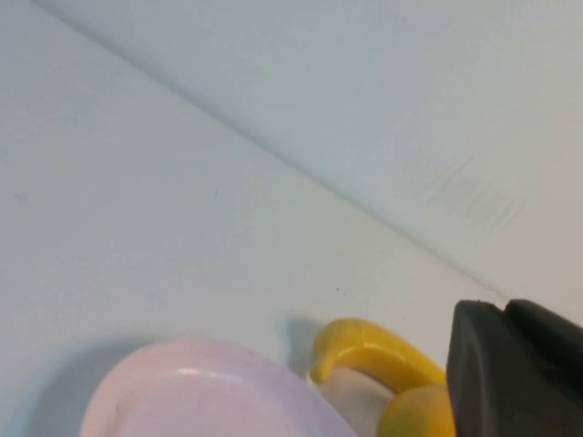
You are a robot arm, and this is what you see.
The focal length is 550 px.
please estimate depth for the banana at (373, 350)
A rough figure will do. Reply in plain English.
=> Maybe 43 centimeters.
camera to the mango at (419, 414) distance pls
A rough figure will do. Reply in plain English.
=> Somewhere near 35 centimeters.
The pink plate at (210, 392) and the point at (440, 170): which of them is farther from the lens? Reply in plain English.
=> The point at (440, 170) is farther.
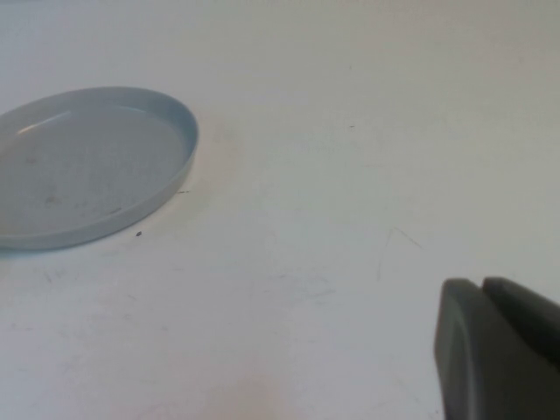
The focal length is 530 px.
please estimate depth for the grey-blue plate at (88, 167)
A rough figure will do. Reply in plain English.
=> Maybe 42 centimeters.
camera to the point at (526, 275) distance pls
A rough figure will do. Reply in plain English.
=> Somewhere near 30 centimeters.
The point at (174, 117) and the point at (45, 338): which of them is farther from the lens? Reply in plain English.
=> The point at (174, 117) is farther.
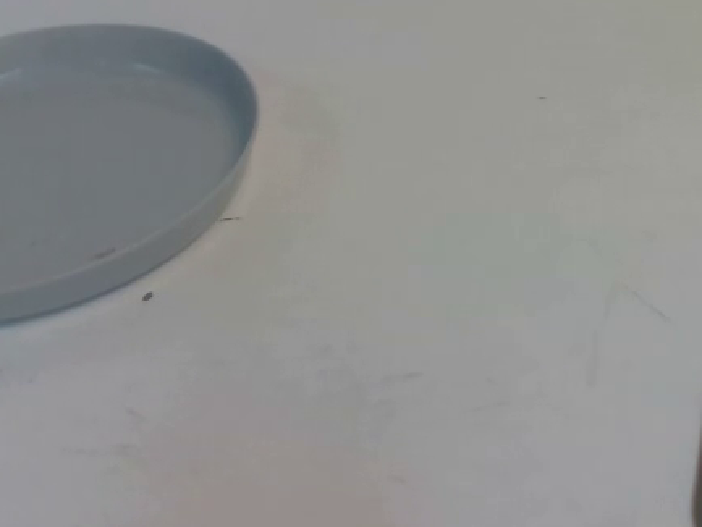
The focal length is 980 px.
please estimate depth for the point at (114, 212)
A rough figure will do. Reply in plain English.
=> Maybe 40 centimeters.
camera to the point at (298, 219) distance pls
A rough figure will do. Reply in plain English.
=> Somewhere near 39 centimeters.
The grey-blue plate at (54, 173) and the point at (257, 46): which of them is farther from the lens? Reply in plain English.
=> The point at (257, 46) is farther.
